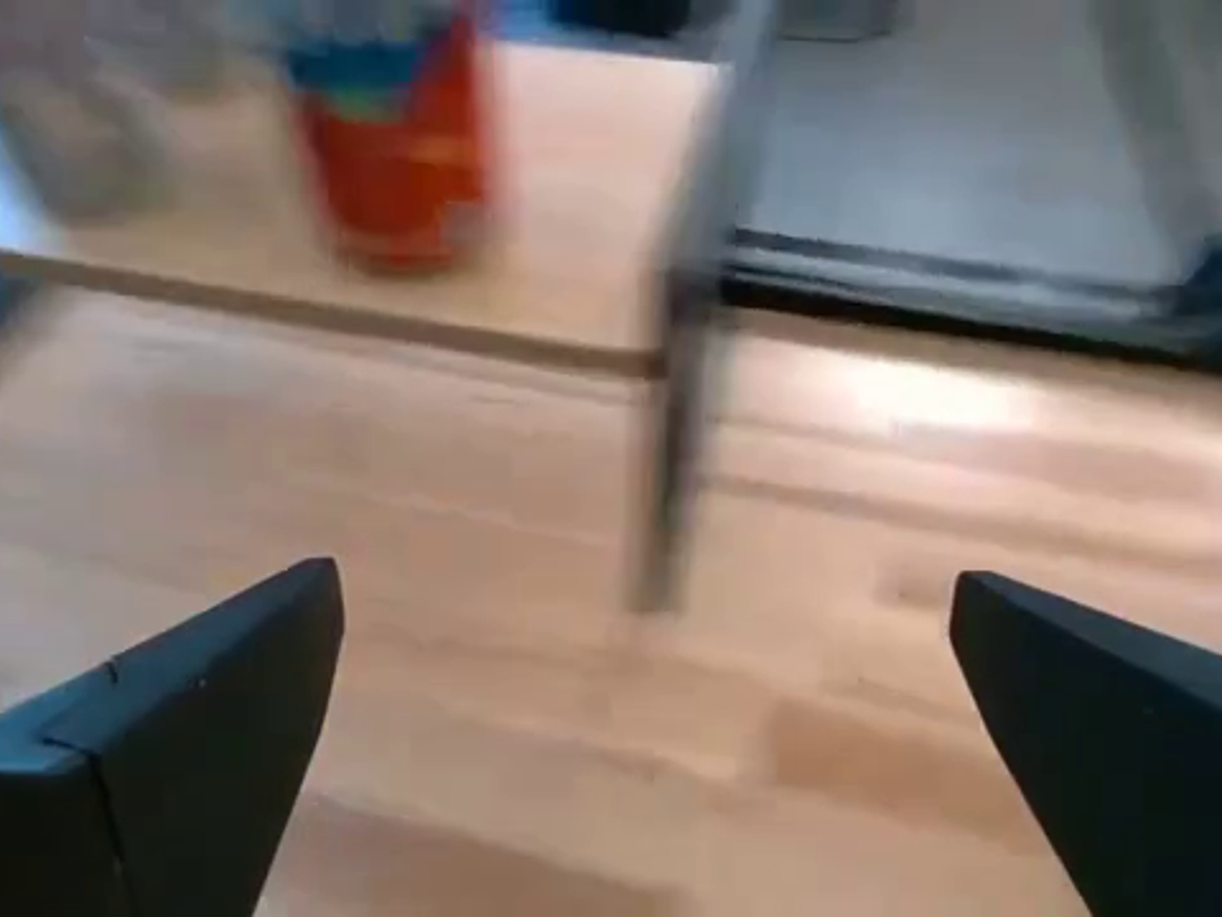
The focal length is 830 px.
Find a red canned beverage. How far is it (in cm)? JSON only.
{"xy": [383, 54], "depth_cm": 21.3}
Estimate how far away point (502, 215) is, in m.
0.288
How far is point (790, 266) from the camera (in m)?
0.486
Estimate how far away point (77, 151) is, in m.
0.275
